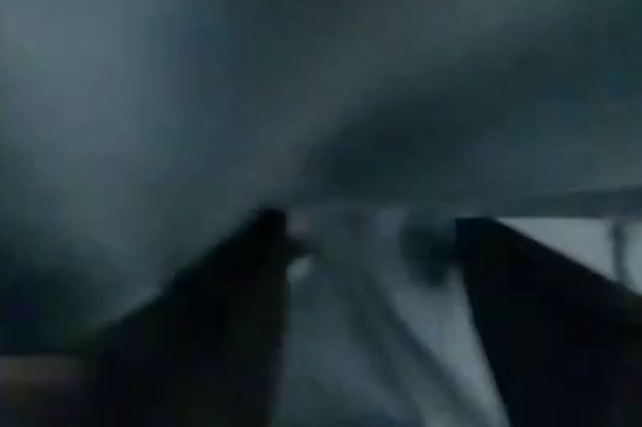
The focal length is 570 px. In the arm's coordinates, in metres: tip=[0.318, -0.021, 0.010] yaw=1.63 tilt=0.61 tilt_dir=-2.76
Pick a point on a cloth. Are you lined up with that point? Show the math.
Cloth: pixel (281, 81)
Going straight down, the gripper lands at: (372, 230)
Gap right in the picture ≈ -0.014 m
Gap up in the picture ≈ 0.026 m
Picture right, in the arm's axes = (cos(yaw), sin(yaw)) = (cos(1.63), sin(1.63)) = (-0.059, 0.998)
Picture up, in the arm's axes = (-sin(yaw), cos(yaw)) = (-0.998, -0.059)
Move = gap right * picture right + gap up * picture up = -0.014 * (-0.059, 0.998) + 0.026 * (-0.998, -0.059) = (-0.025, -0.016) m
New position = tip + move = (0.318, -0.021) + (-0.025, -0.016) = (0.293, -0.037) m
Length of the move = sqrt((-0.025)^2 + (-0.016)^2) = 0.030 m
Lined up (within 0.02 m)? 0.030 >= 0.02, so no
